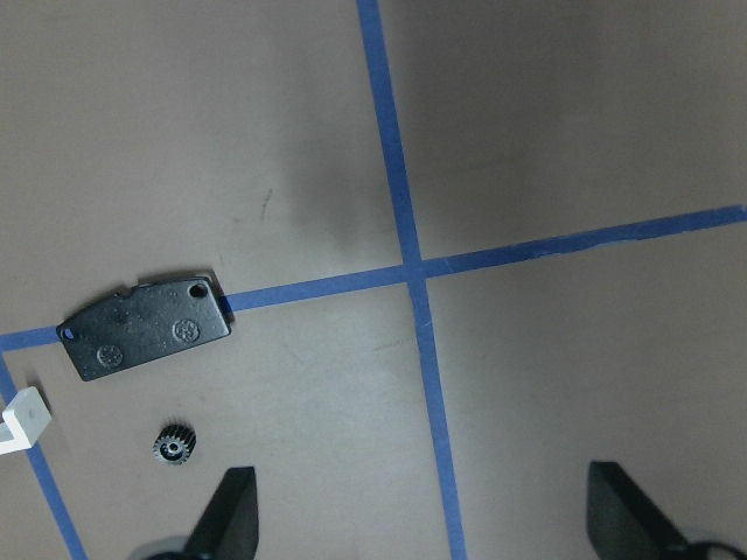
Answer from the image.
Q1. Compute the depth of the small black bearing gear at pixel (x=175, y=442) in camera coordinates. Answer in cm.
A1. 31.3 cm from the camera.

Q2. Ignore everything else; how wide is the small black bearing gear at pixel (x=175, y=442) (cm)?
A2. Approximately 2.1 cm.

